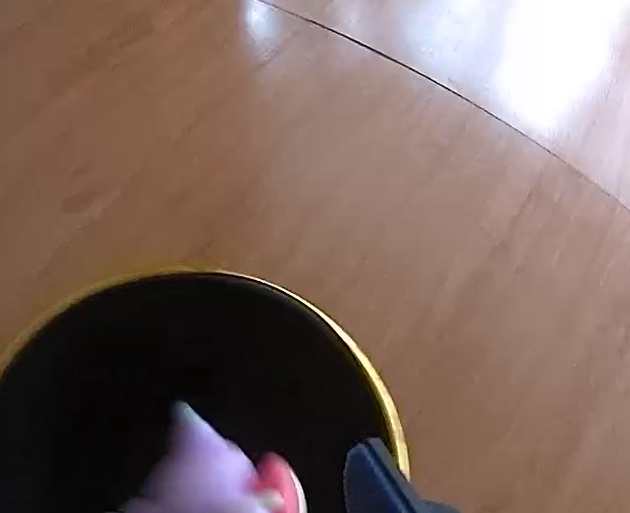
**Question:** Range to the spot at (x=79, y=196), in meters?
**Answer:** about 0.644 meters

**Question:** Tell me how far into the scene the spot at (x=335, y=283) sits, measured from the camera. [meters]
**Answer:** about 0.613 meters

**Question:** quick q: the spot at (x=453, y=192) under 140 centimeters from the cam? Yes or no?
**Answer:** yes

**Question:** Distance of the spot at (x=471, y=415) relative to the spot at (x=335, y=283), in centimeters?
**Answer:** about 20.3 centimeters

